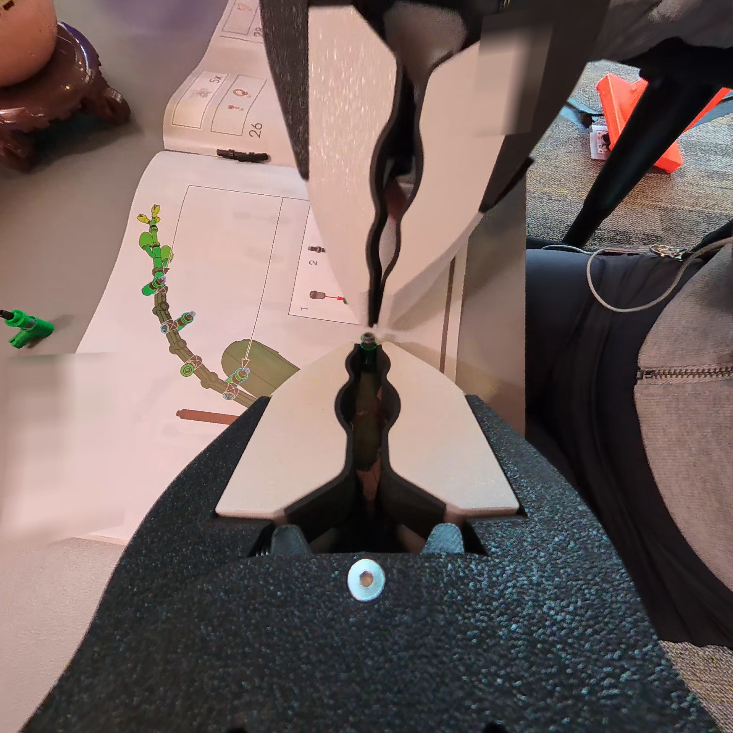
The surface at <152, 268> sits 158 millimetres from the camera.
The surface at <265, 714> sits 38 millimetres from the camera.
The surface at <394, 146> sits 109 millimetres from the camera.
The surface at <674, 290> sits 236 millimetres from the camera.
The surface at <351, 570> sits 51 millimetres from the camera.
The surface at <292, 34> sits 87 millimetres from the camera.
